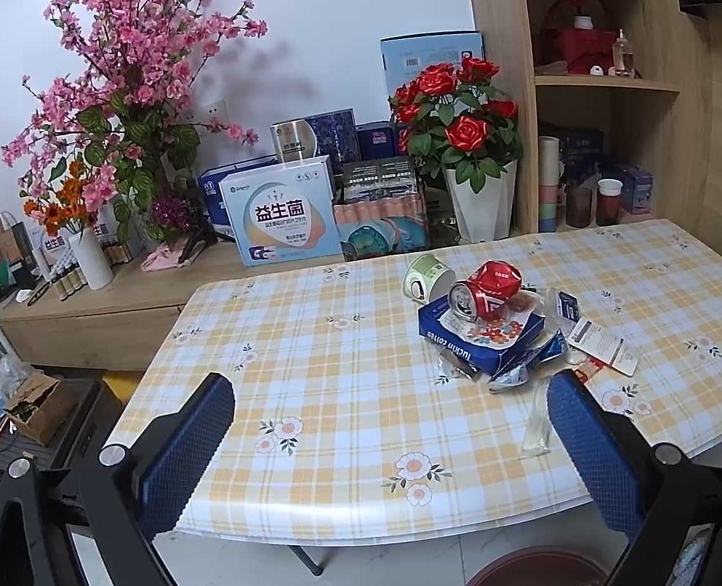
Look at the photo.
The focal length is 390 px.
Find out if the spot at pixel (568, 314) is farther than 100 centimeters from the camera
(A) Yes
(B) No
B

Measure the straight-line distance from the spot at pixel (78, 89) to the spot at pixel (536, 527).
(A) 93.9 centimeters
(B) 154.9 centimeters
B

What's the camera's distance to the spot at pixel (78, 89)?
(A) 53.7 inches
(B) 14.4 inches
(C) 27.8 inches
C

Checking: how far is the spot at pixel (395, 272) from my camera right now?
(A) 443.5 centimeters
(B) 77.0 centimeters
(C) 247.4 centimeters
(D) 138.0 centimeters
B

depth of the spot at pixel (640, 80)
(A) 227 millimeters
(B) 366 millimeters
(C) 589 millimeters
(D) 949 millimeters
C

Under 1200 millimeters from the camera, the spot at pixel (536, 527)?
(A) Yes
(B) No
A

